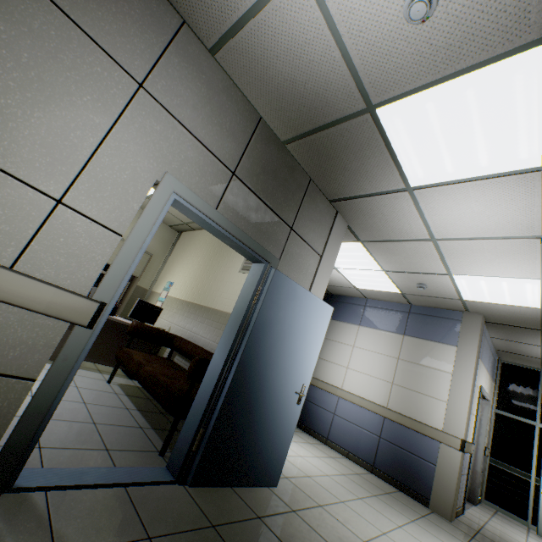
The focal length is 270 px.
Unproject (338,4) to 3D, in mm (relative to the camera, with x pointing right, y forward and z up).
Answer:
(411, 1652, 1624)

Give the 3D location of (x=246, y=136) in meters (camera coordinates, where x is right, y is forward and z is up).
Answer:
(-0.24, 2.57, 1.27)

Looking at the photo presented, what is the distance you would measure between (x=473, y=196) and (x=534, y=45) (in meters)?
1.31

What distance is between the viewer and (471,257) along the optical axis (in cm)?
348

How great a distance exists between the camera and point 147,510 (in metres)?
1.84

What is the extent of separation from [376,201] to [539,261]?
1.95 metres

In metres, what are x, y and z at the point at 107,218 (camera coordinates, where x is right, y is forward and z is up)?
(-1.10, 1.82, 0.35)

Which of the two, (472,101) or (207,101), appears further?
(207,101)

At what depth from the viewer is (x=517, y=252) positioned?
3.09m

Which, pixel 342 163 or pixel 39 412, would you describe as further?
pixel 342 163

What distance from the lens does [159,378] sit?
3096 millimetres

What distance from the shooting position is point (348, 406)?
5.68 m

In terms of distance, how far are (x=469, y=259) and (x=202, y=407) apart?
12.0ft

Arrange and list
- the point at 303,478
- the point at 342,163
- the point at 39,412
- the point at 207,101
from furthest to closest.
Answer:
the point at 303,478 → the point at 342,163 → the point at 207,101 → the point at 39,412

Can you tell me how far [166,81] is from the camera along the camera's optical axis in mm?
2035

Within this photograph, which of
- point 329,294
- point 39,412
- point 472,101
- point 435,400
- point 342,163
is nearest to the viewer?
point 39,412

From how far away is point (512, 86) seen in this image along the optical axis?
67.1 inches

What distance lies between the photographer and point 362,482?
165 inches

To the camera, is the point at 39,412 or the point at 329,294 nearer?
the point at 39,412

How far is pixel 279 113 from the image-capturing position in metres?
2.55

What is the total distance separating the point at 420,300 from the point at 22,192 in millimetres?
5933

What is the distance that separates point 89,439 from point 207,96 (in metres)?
3.14

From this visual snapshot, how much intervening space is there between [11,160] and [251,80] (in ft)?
6.02
